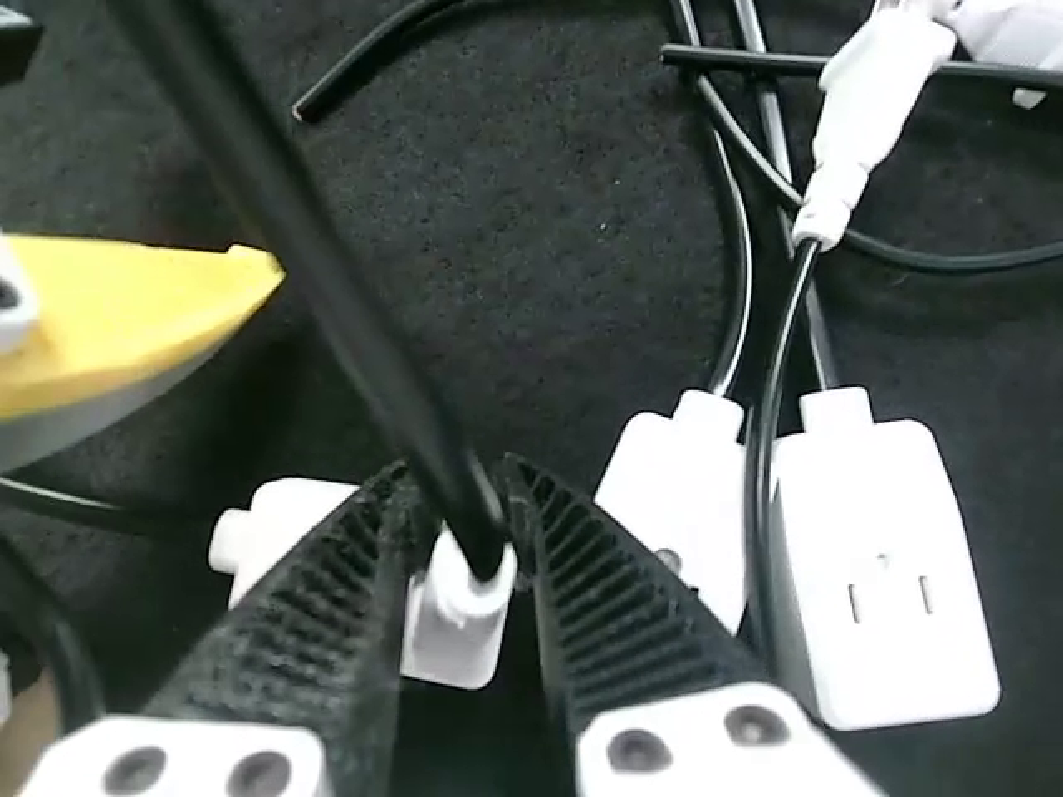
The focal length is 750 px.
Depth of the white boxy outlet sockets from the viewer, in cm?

13.5 centimeters

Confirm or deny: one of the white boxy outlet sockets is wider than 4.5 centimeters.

no

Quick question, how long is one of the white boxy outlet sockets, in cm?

5.9 centimeters

